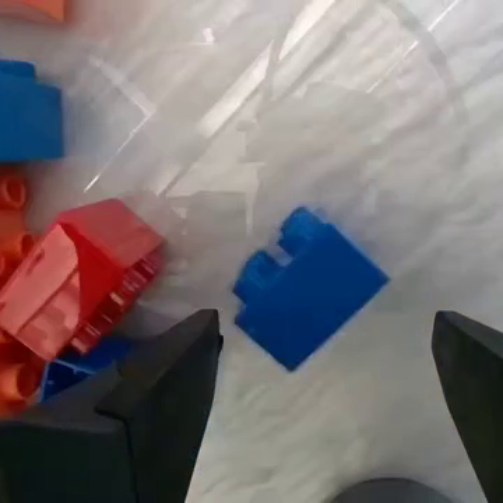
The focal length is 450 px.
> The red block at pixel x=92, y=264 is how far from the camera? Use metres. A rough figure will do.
0.10 m
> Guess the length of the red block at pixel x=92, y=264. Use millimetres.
44 mm
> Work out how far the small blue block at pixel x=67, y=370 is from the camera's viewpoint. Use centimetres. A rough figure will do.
11 cm
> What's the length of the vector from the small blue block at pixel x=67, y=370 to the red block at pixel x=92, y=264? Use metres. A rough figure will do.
0.03 m
